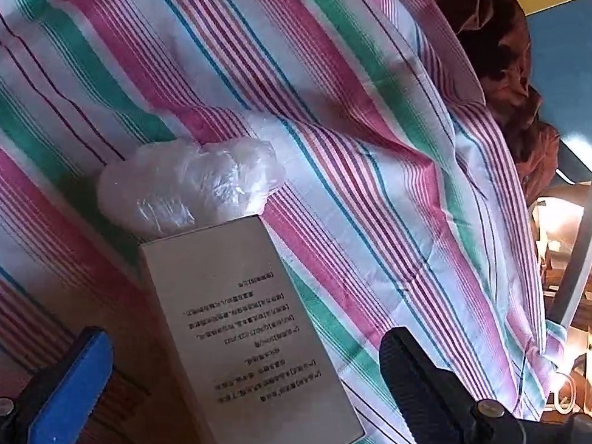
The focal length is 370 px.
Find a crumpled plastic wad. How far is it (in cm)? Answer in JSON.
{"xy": [187, 189], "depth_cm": 13.8}
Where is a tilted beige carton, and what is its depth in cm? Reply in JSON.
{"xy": [254, 359], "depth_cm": 11.6}
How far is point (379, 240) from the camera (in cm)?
22.5
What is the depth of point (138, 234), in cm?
14.2
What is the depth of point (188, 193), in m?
0.139
